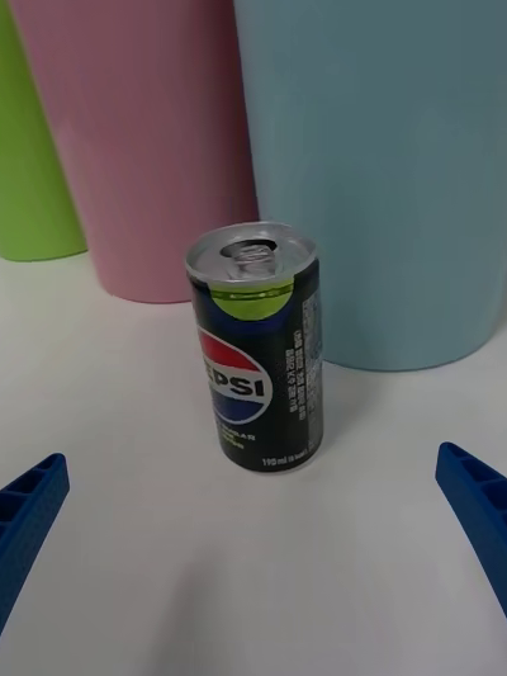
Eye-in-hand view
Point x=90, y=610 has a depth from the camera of 0.189 m.
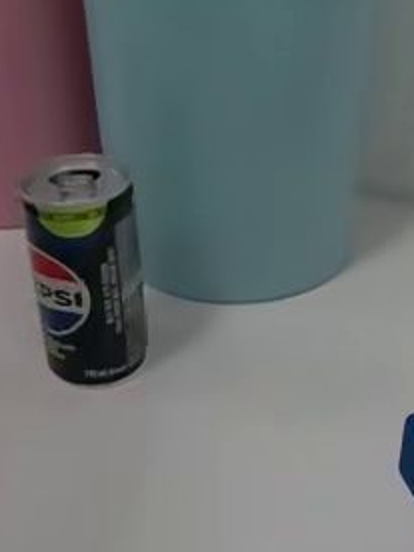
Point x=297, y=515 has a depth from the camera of 0.324 m.
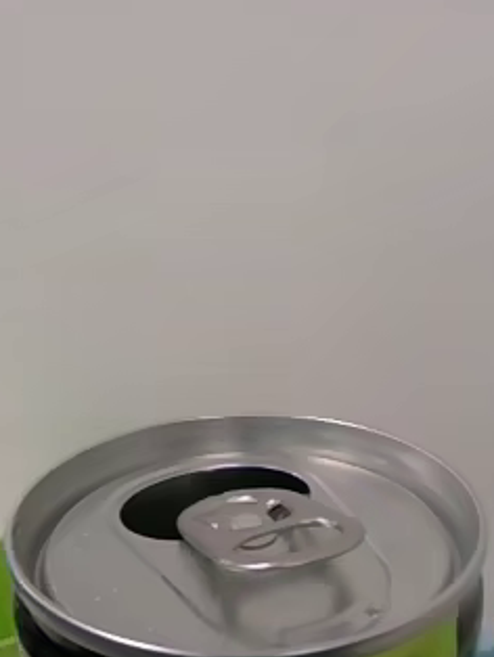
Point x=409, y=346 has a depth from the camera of 0.379 m.
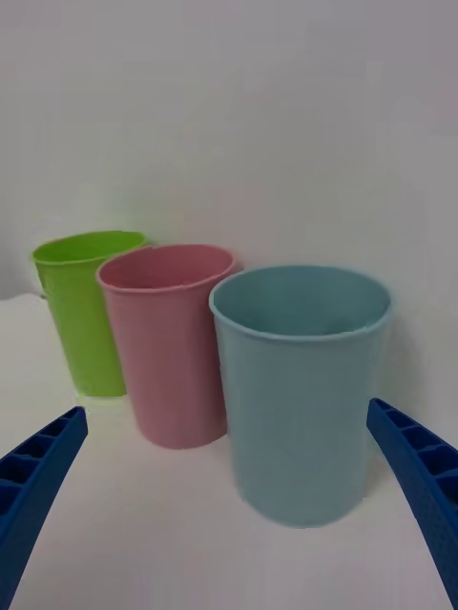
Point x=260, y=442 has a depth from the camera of 0.342 m.
